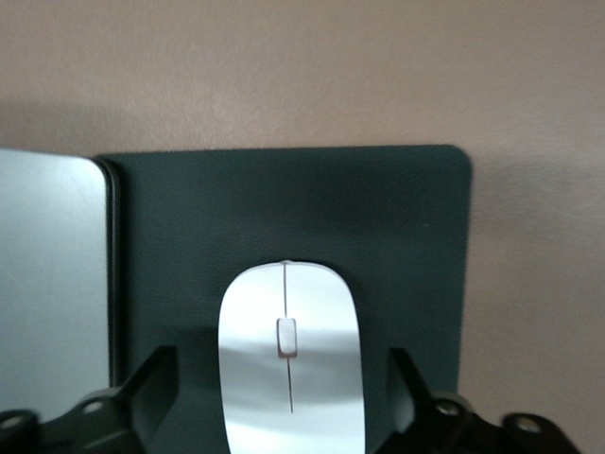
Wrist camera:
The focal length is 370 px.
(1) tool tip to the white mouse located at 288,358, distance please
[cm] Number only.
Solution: 1.9
